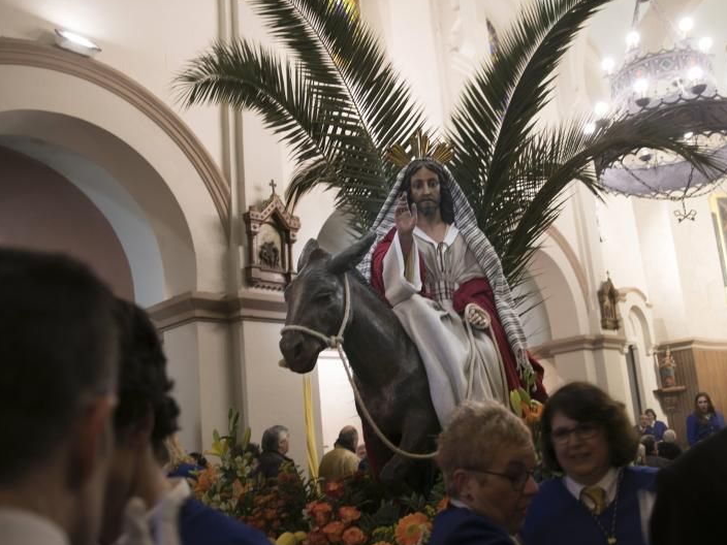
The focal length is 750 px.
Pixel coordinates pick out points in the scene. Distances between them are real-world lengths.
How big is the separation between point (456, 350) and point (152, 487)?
2697mm

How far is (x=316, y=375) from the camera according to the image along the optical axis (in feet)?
27.1

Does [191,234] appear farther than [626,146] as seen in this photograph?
Yes

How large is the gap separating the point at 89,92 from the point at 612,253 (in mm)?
12735

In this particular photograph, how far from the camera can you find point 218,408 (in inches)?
295

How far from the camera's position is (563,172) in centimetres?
626

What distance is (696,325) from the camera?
18.8 meters

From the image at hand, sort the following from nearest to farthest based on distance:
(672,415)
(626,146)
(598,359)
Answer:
(626,146), (598,359), (672,415)

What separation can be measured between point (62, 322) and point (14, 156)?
7.89 metres

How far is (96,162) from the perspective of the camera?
24.9 ft

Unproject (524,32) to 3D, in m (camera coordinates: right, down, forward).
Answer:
(1.40, -2.09, 6.53)

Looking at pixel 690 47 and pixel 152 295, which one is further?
pixel 690 47

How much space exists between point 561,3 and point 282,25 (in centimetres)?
240

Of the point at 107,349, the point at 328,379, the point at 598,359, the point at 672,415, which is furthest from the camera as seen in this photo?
the point at 672,415

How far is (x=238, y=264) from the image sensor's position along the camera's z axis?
7.85m

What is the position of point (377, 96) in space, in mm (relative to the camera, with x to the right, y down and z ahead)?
(121, -1456, 6280)

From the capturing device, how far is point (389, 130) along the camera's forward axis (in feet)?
20.4

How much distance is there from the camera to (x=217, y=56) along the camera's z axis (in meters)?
7.03

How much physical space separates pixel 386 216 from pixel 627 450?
8.31 ft

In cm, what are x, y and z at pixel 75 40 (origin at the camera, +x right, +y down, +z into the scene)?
(-257, -207, 701)

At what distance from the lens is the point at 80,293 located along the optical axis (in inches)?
33.8

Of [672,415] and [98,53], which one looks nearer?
[98,53]

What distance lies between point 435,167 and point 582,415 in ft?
8.25
